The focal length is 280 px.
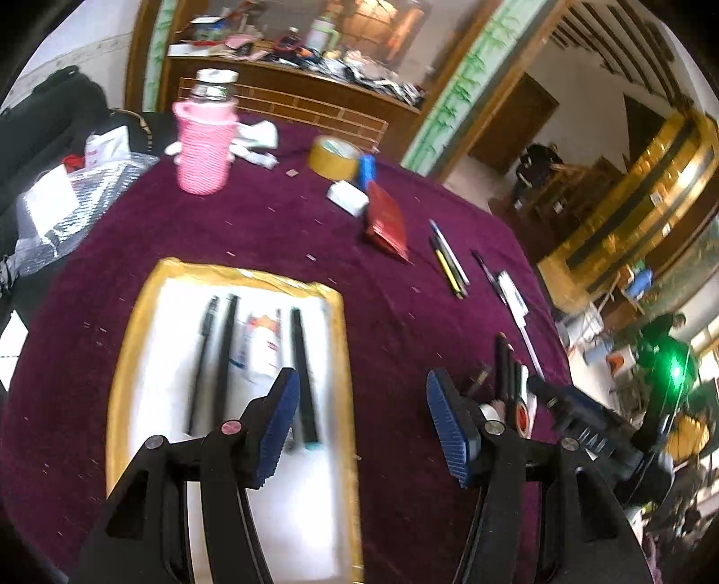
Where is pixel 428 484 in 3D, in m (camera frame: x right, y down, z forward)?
(0.072, 0.192, 0.244)

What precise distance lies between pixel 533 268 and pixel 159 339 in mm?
2653

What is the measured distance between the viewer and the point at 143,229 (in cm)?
26.8

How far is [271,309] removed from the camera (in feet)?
0.91

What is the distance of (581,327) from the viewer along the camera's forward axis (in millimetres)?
1943

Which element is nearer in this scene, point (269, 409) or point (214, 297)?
point (269, 409)

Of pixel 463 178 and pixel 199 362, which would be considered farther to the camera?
pixel 463 178

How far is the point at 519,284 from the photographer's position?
56.8 cm

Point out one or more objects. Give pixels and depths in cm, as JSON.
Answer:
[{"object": "red booklet", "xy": [387, 220], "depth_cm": 41.9}, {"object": "pink sleeve", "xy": [205, 148], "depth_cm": 28.0}, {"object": "yellow tape roll", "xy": [333, 157], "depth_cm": 46.1}, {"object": "purple tablecloth", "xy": [270, 225], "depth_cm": 36.1}, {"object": "white tube", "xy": [263, 346], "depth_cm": 23.4}, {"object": "white box", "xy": [348, 196], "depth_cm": 43.6}]

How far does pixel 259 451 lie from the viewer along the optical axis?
68 millimetres

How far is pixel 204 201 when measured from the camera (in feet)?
1.10

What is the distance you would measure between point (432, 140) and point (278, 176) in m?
1.10

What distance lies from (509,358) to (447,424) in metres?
0.37

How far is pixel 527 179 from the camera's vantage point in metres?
2.46

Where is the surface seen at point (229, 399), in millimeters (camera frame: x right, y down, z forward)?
(-116, 85, 216)

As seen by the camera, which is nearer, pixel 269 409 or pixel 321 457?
pixel 269 409

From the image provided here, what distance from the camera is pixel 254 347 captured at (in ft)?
0.76

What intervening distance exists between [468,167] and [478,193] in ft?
3.10
